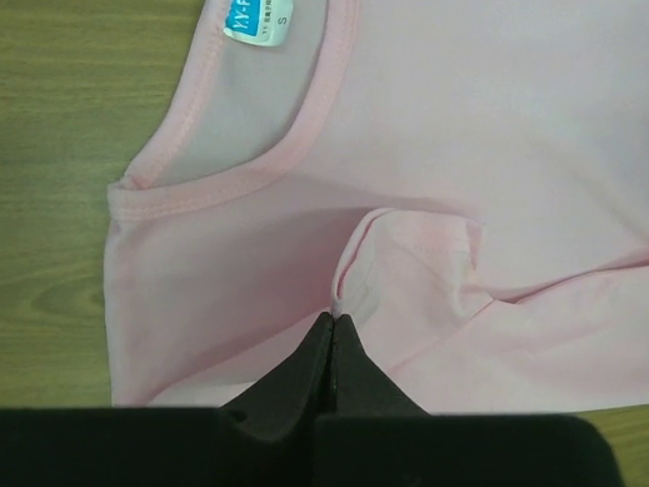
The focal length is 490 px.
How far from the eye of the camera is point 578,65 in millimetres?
261

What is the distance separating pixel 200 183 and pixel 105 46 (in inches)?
2.68

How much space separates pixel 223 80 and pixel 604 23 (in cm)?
20.8

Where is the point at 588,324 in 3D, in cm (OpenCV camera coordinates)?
(15.6, 4.8, 27.8)

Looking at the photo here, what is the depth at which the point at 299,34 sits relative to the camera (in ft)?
0.757

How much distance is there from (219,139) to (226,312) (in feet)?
0.264

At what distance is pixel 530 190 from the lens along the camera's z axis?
0.863 ft

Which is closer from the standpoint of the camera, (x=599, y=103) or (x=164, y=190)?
(x=164, y=190)

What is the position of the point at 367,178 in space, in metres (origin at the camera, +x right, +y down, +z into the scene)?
(0.021, -0.032, 0.244)

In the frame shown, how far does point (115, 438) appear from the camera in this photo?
0.033 m

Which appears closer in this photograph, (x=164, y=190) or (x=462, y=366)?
(x=164, y=190)

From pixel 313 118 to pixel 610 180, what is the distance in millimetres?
176

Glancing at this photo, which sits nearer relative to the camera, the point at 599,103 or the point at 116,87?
the point at 116,87

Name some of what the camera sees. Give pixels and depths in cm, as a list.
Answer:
- collar (314, 119): 23.6 cm

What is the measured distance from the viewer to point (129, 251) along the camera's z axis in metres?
0.226

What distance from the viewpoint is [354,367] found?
0.099 m

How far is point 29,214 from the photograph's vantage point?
216 mm

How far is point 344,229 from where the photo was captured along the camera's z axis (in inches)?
9.61
